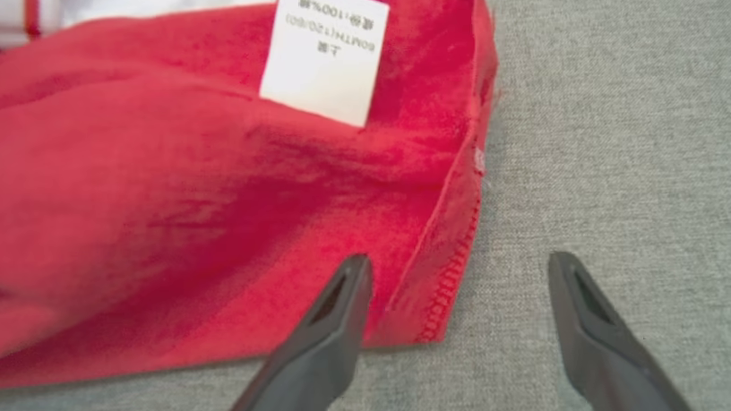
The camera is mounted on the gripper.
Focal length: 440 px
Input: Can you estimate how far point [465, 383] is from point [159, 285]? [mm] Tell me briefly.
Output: roughly 84 mm
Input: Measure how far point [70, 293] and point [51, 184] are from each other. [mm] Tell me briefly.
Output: My estimate is 24 mm.
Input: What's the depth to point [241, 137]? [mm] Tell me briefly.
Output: Maybe 109 mm.
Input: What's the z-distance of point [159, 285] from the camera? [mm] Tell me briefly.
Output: 119 mm from the camera.
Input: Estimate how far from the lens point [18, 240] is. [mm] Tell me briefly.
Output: The depth is 102 mm.
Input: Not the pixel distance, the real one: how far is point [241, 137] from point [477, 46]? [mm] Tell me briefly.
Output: Roughly 64 mm in a straight line.
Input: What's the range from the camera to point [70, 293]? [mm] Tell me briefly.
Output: Depth: 106 mm.
